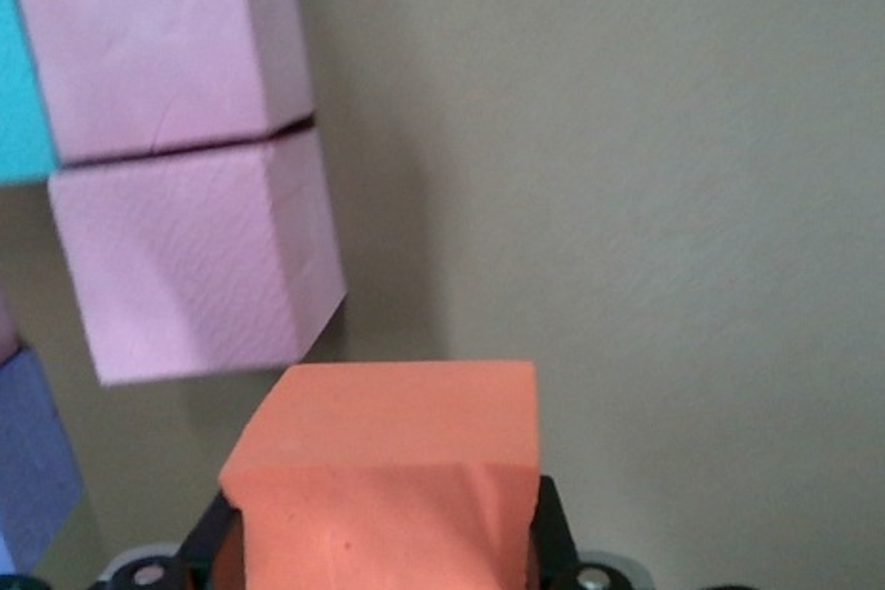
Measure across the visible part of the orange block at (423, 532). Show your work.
Physical size ≈ 5.2 cm
Edges: (246, 532), (528, 532)
Apparent size = 528 − 246 = 282 px
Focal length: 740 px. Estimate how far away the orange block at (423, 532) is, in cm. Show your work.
Depth = focal length × physical size ÷ apparent size = 740 × 5.2 ÷ 282 = 13.6 cm
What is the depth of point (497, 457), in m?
0.135
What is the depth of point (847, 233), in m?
0.248
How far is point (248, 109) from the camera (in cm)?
19.0
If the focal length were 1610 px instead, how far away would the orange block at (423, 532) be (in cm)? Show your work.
Depth = focal length × physical size ÷ apparent size = 1610 × 5.2 ÷ 282 = 29.7 cm
